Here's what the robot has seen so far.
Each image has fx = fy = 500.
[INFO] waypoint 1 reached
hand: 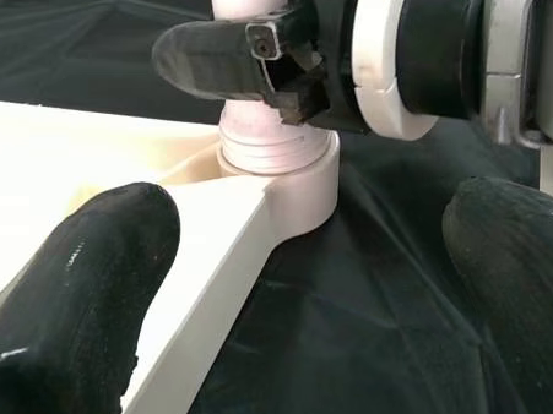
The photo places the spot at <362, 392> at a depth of 190 mm.
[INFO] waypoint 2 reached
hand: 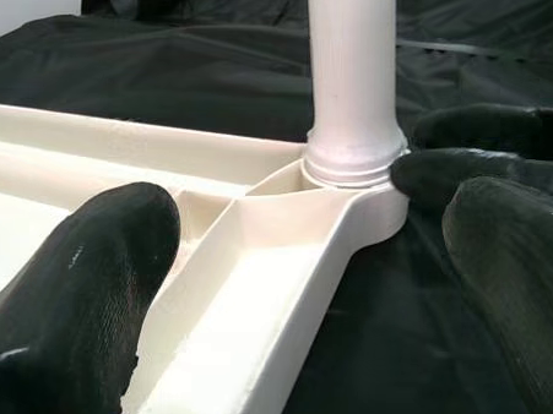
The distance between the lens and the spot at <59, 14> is 625 mm.
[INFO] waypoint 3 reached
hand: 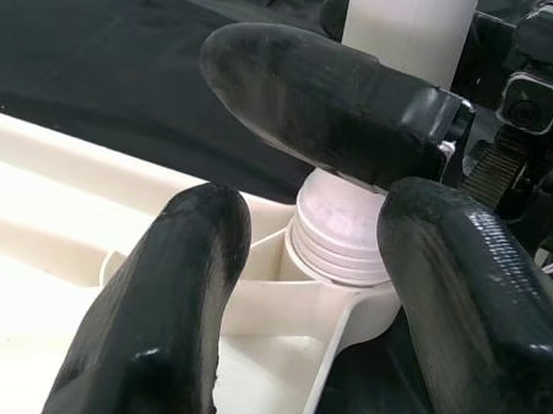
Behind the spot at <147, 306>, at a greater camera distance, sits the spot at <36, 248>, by 156 mm.
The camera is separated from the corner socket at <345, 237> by 174 mm.
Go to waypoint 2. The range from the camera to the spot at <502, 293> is 84 mm.
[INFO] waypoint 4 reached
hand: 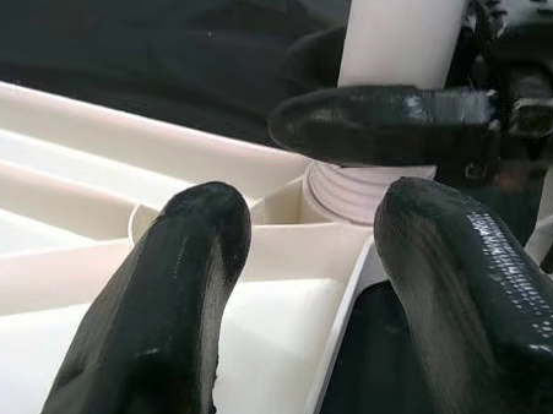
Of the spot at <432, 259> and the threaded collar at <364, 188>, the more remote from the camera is the threaded collar at <364, 188>.
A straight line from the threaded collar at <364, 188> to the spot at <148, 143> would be 110 mm long.
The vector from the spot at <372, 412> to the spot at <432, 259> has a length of 136 mm.
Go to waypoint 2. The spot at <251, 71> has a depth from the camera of 432 mm.
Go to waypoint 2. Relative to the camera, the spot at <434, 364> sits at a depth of 222 mm.
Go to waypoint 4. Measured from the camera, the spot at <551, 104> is 143 mm away.
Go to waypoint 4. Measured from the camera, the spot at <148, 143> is 237 mm away.
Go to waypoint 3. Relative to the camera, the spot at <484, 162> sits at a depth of 126 mm.
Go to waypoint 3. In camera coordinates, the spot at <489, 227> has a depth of 71 mm.
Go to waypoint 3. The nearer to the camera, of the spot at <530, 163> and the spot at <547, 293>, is the spot at <547, 293>.
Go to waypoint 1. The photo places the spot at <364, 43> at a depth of 139 mm.
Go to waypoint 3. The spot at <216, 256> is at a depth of 76 mm.
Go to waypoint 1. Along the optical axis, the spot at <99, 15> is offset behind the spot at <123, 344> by 370 mm.
